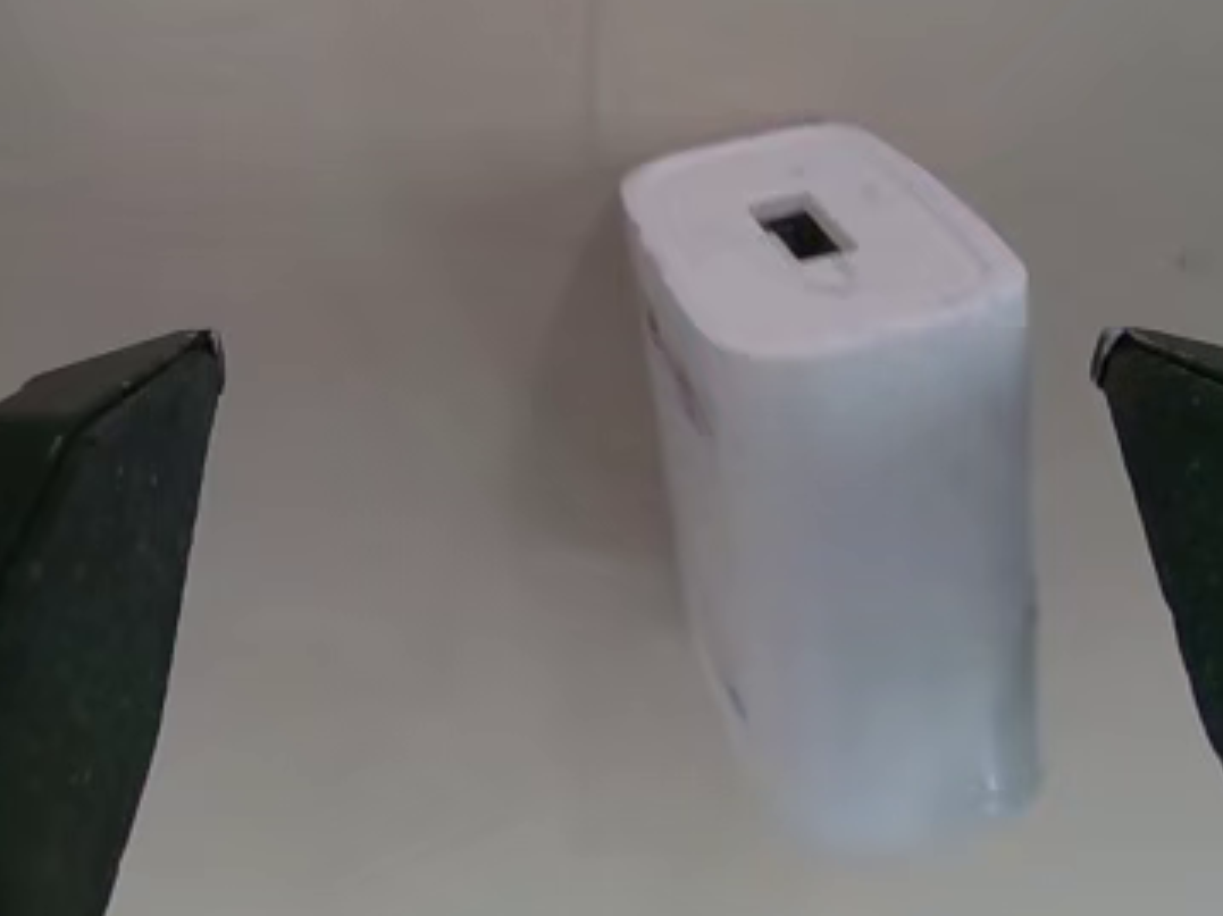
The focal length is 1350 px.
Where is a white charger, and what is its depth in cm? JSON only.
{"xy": [836, 481], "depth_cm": 9.1}
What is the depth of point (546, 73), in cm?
10.8
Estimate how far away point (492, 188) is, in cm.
11.1
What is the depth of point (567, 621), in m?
0.129
